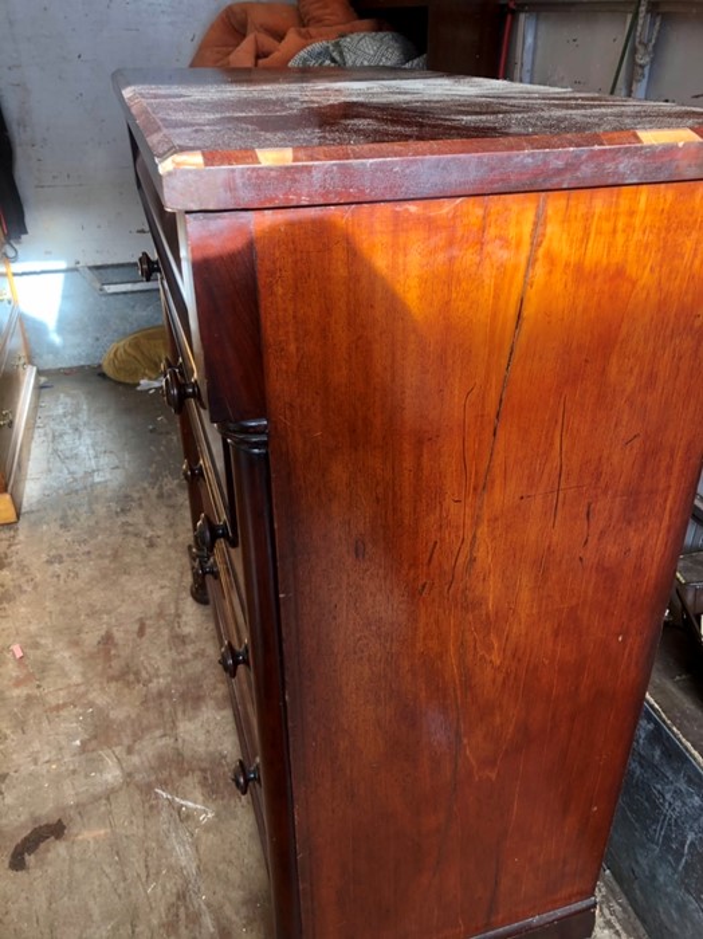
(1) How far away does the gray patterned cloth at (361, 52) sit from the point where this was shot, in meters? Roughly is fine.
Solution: 3.0
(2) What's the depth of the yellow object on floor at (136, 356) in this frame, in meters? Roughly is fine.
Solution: 4.2
